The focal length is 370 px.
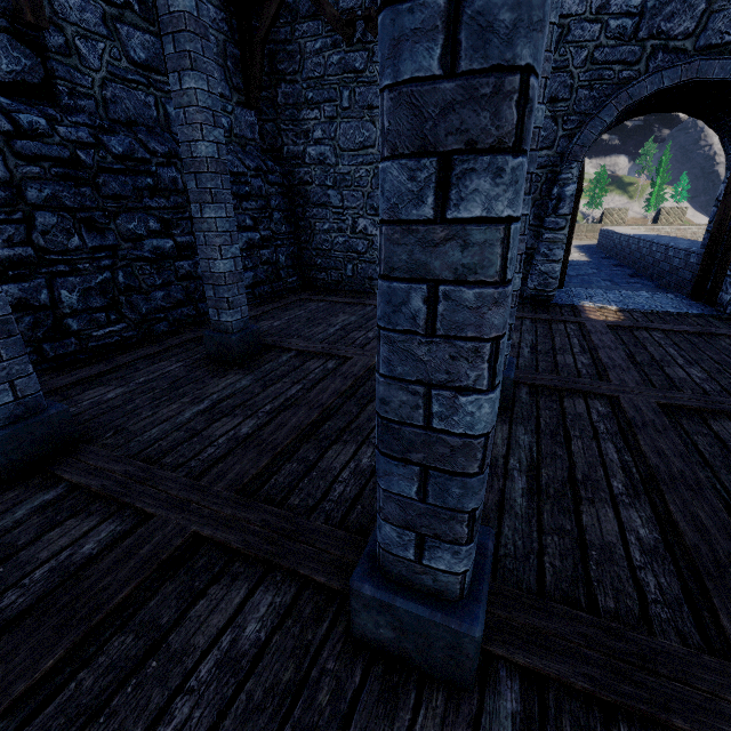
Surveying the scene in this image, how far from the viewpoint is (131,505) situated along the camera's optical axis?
242 cm

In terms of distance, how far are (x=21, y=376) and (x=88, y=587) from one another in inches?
69.1

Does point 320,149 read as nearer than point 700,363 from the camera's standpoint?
No

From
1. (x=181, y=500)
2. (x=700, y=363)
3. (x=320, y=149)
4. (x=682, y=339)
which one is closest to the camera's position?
(x=181, y=500)

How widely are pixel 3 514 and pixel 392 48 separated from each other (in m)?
3.34

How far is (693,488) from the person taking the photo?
2500 mm

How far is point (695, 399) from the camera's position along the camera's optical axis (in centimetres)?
368

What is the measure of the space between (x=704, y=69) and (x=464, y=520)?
27.1 feet

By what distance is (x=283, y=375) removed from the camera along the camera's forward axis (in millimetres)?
4430

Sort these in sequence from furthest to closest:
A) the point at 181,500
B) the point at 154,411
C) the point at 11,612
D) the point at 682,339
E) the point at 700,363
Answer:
the point at 682,339
the point at 700,363
the point at 154,411
the point at 181,500
the point at 11,612

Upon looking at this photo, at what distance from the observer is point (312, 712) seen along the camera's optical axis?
4.66 ft

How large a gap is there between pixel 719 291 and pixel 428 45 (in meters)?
8.94

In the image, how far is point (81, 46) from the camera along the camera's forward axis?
15.8 ft

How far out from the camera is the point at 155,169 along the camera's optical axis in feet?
18.6

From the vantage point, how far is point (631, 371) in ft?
14.2

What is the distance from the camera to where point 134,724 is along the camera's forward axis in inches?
54.7

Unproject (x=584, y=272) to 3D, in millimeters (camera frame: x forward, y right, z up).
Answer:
(11703, 7004, 2981)

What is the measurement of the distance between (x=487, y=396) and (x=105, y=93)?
6958 mm

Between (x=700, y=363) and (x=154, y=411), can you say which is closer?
(x=154, y=411)

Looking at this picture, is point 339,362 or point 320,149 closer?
point 339,362

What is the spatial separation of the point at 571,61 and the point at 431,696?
28.5ft

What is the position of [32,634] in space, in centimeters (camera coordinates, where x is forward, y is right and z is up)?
(167, -152, -123)

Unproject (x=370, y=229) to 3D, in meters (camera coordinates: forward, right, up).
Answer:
(8.59, 0.12, 3.21)
